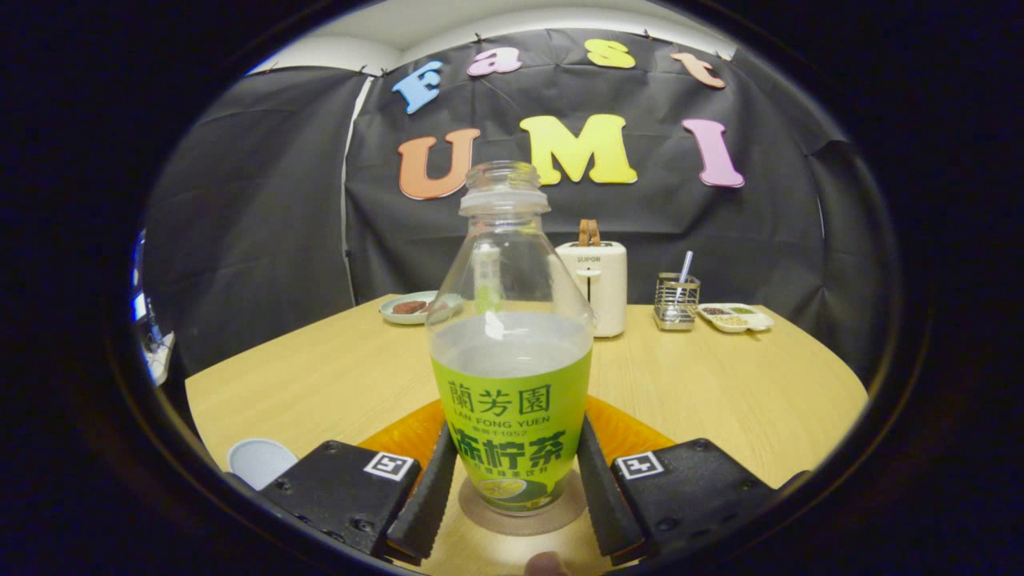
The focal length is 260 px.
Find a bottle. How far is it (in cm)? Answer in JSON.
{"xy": [510, 318], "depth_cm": 8.4}
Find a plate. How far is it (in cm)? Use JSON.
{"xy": [738, 313], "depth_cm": 42.9}
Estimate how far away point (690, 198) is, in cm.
55.0
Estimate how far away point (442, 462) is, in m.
0.079
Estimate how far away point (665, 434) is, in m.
0.185
